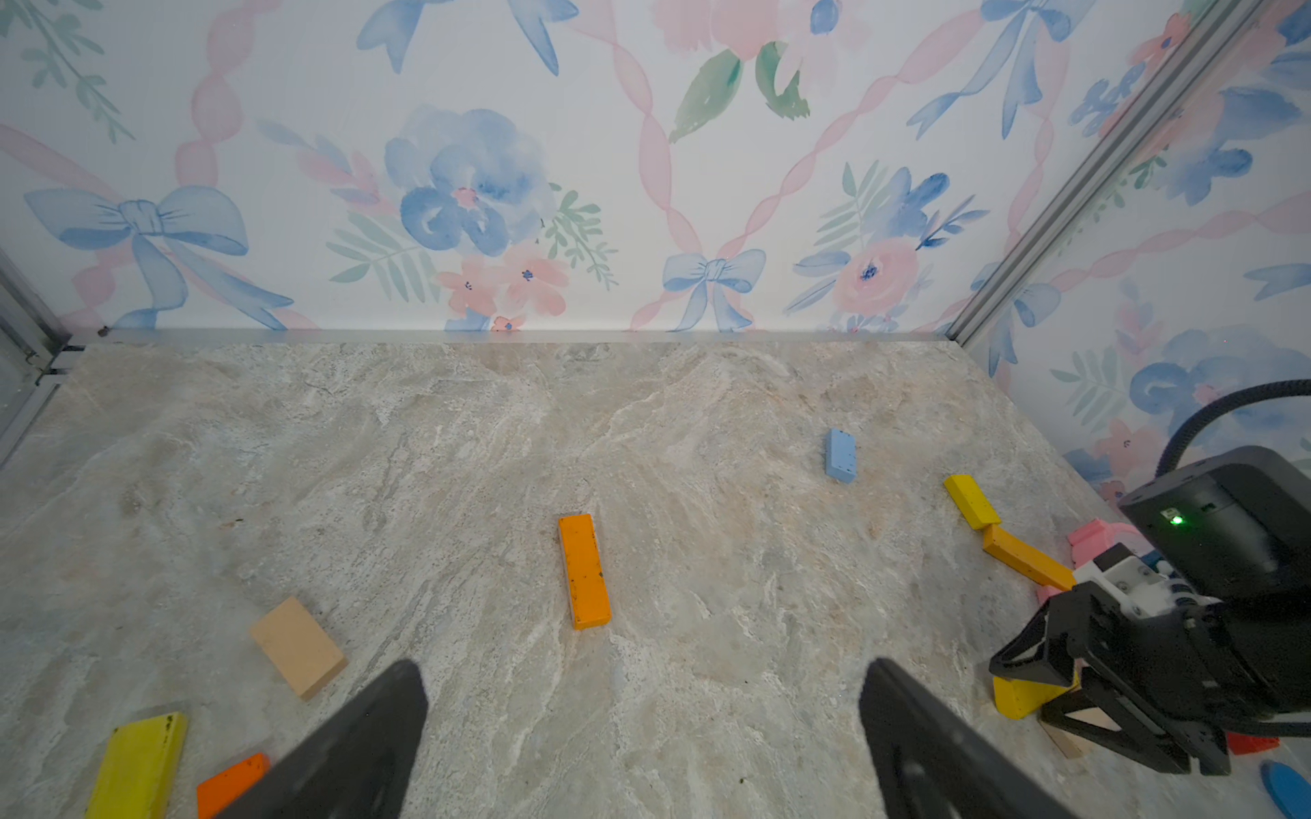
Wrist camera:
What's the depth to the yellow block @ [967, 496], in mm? Approximately 520 millimetres.
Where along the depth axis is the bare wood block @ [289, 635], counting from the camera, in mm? Approximately 301 millimetres.
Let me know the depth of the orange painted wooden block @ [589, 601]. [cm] Approximately 35.4 centimetres.
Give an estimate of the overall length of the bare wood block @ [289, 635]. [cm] Approximately 6.2 centimetres.
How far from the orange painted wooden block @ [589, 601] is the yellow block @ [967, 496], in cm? Approximately 44.3 centimetres.
